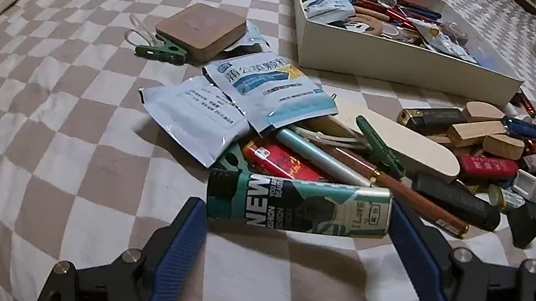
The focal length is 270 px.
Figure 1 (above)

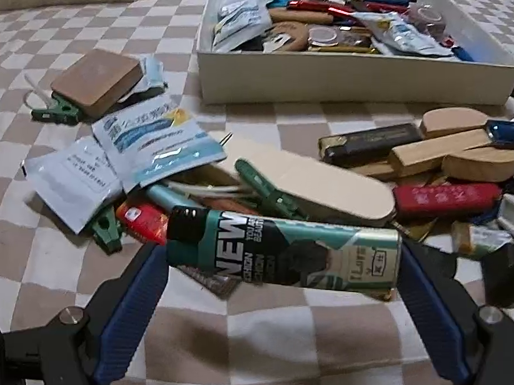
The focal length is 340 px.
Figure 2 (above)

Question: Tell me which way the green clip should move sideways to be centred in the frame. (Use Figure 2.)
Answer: Right

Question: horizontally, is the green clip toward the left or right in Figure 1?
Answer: Right

